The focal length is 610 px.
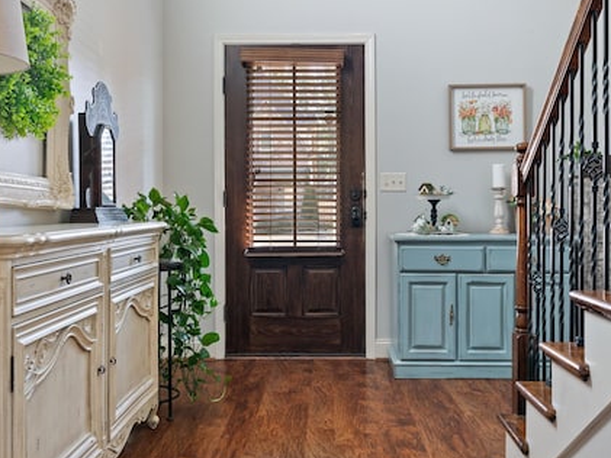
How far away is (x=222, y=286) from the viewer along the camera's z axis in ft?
13.1

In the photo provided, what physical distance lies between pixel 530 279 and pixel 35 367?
1.71 metres

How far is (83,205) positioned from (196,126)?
1.56 meters

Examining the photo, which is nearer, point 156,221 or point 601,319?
point 601,319

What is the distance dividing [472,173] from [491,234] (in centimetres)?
46

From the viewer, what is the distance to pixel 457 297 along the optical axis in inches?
140

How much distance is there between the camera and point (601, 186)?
11.3ft

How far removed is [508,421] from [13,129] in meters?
2.00

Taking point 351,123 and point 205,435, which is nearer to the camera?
point 205,435

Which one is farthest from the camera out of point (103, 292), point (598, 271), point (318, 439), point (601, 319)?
point (598, 271)

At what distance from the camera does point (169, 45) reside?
3992 millimetres

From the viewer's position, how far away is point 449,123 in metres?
3.96

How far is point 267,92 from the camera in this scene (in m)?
3.96

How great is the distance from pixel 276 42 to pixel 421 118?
3.52 ft

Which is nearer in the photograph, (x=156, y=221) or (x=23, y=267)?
(x=23, y=267)

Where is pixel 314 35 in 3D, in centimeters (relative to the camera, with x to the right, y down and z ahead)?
(6, -127, 393)

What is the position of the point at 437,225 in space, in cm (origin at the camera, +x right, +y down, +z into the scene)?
(84, -2, 384)

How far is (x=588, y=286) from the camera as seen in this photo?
10.8 feet

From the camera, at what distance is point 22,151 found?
2182mm

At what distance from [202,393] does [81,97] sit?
1.62 meters

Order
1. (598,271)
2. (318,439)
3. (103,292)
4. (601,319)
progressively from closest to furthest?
1. (601,319)
2. (103,292)
3. (318,439)
4. (598,271)

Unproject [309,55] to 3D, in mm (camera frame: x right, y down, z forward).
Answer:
(29, -1134, 3932)

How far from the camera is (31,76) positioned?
2.08 m
